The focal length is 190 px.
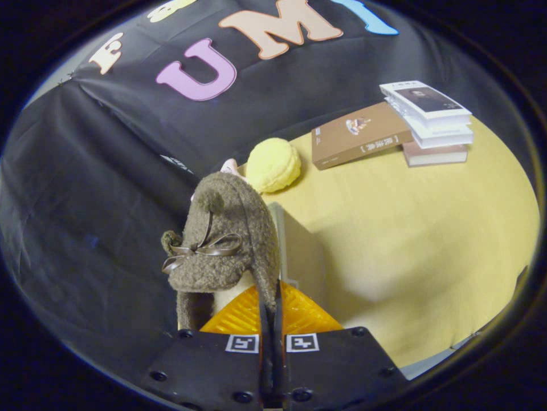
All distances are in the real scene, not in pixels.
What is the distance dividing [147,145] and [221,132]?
16.61 inches

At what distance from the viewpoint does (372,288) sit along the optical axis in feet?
0.889

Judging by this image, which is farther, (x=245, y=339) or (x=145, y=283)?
(x=145, y=283)

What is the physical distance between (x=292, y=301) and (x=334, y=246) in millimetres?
276

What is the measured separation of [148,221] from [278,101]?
768mm

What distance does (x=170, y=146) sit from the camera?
81.7 centimetres

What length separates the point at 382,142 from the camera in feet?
1.179

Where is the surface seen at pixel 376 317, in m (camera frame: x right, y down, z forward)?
(0.182, 0.221, 0.233)

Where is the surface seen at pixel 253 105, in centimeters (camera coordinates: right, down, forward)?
(-8.0, -46.9, 66.4)

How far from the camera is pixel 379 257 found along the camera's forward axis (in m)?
0.296

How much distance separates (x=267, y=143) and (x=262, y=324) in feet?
1.666

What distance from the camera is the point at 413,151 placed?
0.319 m

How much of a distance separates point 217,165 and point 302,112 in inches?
20.80

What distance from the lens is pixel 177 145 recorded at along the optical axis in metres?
0.817

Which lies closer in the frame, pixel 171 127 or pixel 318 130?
pixel 318 130

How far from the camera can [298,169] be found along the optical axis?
481 mm

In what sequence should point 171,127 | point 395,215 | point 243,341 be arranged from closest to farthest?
point 243,341, point 395,215, point 171,127

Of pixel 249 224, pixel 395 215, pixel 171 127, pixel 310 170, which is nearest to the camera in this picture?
pixel 249 224

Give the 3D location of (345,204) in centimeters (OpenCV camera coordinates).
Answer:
(15.9, -0.3, 39.6)

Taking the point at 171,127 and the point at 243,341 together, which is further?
the point at 171,127

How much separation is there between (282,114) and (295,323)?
795mm

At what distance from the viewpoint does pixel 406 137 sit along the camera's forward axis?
1.058 feet

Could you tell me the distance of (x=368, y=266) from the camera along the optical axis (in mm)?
299
